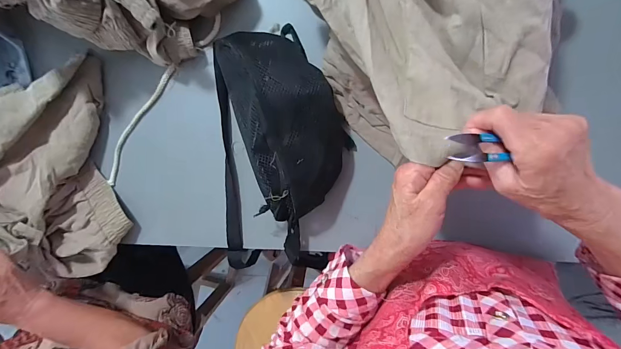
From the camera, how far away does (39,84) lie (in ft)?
1.53

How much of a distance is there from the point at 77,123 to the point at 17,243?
0.640ft

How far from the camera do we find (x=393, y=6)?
0.30m

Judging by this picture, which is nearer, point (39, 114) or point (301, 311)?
point (301, 311)

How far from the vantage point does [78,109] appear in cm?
49.1

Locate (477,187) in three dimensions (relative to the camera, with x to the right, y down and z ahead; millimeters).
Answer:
(158, 12, 303)

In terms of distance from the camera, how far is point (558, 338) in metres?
0.23

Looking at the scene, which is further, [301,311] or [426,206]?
[301,311]

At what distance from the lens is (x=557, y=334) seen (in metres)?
0.23

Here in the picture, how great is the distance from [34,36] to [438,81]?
62.9cm

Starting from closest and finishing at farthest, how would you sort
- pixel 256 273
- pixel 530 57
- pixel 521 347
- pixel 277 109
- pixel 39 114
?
1. pixel 521 347
2. pixel 530 57
3. pixel 277 109
4. pixel 39 114
5. pixel 256 273

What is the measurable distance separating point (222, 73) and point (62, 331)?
1.407ft

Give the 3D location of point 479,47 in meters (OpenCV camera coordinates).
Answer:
(0.147, -0.110, 0.278)

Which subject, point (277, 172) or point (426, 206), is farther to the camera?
point (277, 172)

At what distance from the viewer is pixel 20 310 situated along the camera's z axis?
417 mm

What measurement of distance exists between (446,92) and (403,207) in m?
0.11

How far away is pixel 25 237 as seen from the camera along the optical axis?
480mm

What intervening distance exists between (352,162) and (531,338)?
0.32 meters

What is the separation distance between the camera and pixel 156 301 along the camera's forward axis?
62.7 centimetres

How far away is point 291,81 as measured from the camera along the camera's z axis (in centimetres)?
42.0

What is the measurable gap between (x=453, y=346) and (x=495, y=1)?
26.7 cm

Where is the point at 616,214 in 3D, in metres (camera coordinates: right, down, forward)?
(0.231, 0.030, 0.242)

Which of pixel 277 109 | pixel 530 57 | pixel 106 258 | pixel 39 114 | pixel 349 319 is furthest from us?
pixel 106 258
